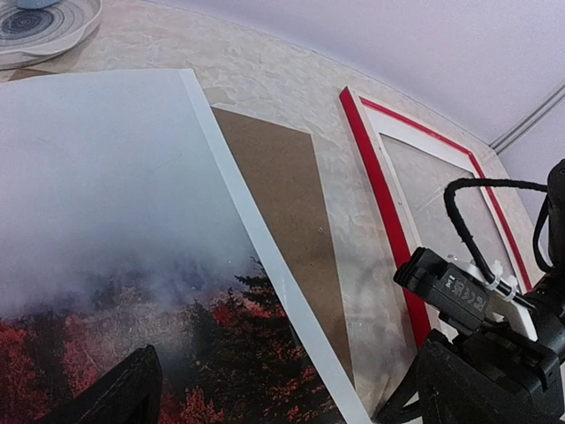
**Question:** What's the camera depth reading for pixel (182, 85), in m? Return JSON.
**Answer:** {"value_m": 0.267}

**Question:** What's the camera depth reading for pixel (167, 224), in m? Return JSON.
**Answer:** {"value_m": 0.195}

**Question:** What's the camera depth reading for pixel (76, 180), in m? Return JSON.
**Answer:** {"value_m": 0.178}

**Question:** What's the camera depth reading for pixel (349, 155), in m? Return JSON.
**Answer:** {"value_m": 0.342}

**Question:** What's the camera depth reading for pixel (352, 379), in m? Return JSON.
**Answer:** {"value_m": 0.199}

